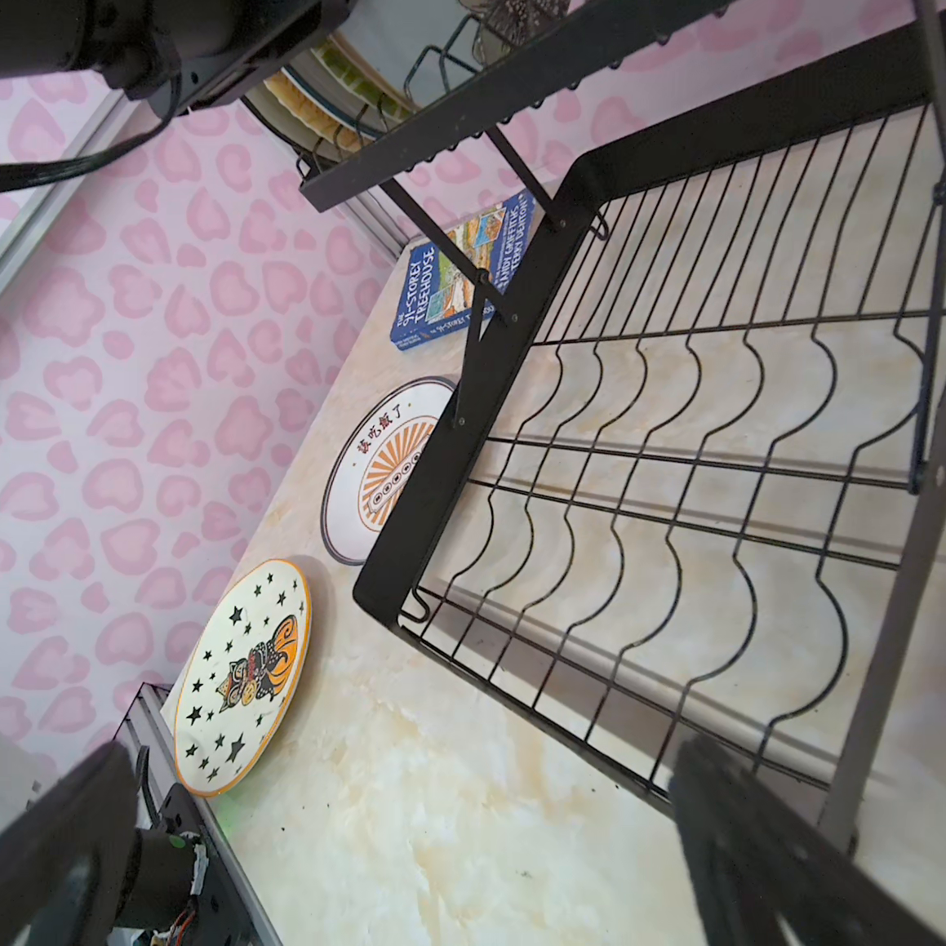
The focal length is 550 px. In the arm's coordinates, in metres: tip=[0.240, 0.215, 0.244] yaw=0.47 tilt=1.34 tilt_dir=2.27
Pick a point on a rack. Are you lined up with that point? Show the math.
Rack: pixel (655, 552)
Where the gripper would land, going straight down: (804, 918)
Error right in the picture ≈ -0.002 m
Error up in the picture ≈ 0.161 m
Picture right, in the arm's axes = (cos(yaw), sin(yaw)) = (cos(0.47), sin(0.47)) = (0.892, 0.453)
Picture up, in the arm's axes = (-sin(yaw), cos(yaw)) = (-0.453, 0.892)
Move = error right × picture right + error up × picture up = -0.002 × (0.892, 0.453) + 0.161 × (-0.453, 0.892) = (-0.075, 0.143) m
New position = tip + move = (0.240, 0.215) + (-0.075, 0.143) = (0.165, 0.358) m
Distance to move = √((-0.075)² + 0.143²) = 0.161 m
Lined up (within 0.02 m)? 0.161 ≥ 0.02, so no
